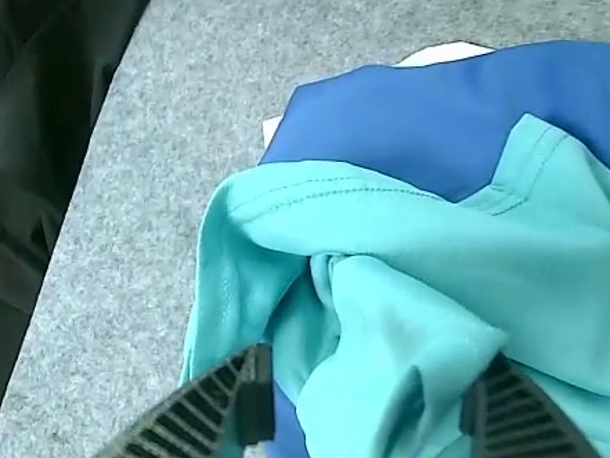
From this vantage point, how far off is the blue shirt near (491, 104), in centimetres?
about 27.4 centimetres
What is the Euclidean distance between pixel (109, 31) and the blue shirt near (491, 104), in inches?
about 11.4 inches
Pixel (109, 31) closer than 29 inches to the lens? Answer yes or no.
yes
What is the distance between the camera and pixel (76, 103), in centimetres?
about 46.2 centimetres
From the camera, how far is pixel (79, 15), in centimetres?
about 44.3 centimetres
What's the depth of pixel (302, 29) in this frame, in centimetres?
about 38.4 centimetres
